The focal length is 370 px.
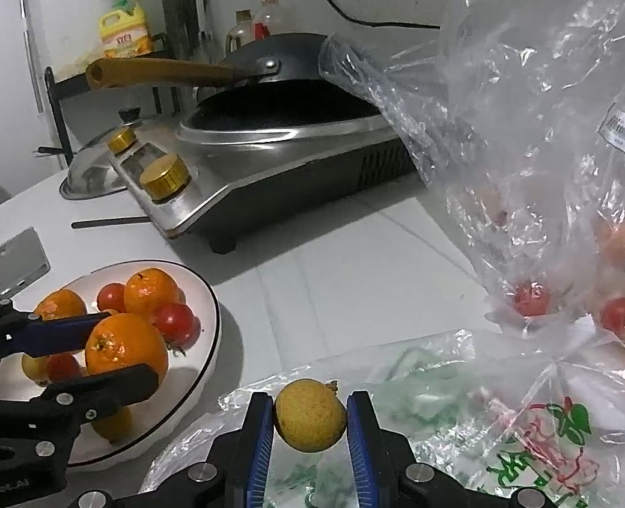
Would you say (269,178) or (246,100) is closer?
(269,178)

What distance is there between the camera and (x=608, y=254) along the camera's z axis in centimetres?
18.9

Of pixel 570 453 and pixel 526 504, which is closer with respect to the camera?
pixel 526 504

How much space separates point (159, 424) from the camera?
0.506 feet

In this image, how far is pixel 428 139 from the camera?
0.322m

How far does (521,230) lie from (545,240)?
0.068ft

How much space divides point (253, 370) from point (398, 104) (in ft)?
0.911

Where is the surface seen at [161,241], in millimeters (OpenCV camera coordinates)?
(-155, -16, 360)

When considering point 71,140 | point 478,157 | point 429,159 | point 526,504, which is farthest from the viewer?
point 71,140

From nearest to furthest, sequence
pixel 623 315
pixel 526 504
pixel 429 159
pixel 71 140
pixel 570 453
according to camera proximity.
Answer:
1. pixel 526 504
2. pixel 570 453
3. pixel 623 315
4. pixel 429 159
5. pixel 71 140

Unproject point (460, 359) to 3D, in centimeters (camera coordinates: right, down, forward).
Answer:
(7.6, 5.2, 17.3)

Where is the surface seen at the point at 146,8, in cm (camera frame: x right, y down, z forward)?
(-48.1, -75.5, 84.9)

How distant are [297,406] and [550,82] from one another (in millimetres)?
240

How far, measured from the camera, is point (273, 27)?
2.120ft

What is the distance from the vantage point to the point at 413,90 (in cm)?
34.8

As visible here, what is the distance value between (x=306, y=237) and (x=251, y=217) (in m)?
0.056

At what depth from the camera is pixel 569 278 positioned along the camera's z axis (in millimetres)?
205

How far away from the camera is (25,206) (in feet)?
1.788

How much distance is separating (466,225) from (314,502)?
0.800ft

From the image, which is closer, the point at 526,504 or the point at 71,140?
the point at 526,504

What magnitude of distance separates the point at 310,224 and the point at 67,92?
854 millimetres

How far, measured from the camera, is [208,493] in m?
0.067

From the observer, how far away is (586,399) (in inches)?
5.15
